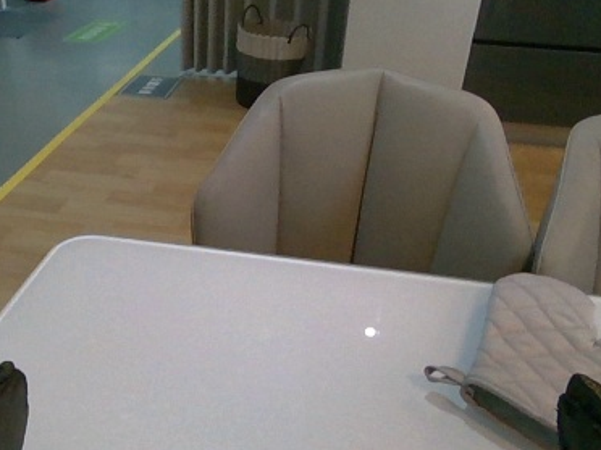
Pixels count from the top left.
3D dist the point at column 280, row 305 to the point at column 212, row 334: 10.5 centimeters
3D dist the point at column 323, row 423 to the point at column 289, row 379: 6.4 centimeters
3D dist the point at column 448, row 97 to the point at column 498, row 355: 35.6 centimeters
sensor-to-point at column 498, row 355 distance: 63.0 centimeters
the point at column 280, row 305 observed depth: 75.3 centimeters
